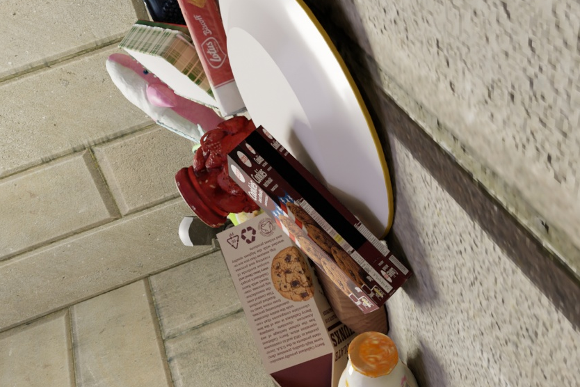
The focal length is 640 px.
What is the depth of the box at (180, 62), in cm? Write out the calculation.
Edge pixels: (126, 34), (228, 116)
Actual size ≈ 16.1 cm
Size in pixels = √((228 − 126)² + (116 − 34)²) = 131 px
Depth = focal length × actual size ÷ size in pixels = 640 × 16.1 ÷ 131 = 78.7 cm
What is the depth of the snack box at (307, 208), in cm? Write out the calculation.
Edge pixels: (238, 142), (391, 295)
Actual size ≈ 15.1 cm
Size in pixels = √((391 − 238)² + (295 − 142)²) = 216 px
Depth = focal length × actual size ÷ size in pixels = 640 × 15.1 ÷ 216 = 44.7 cm
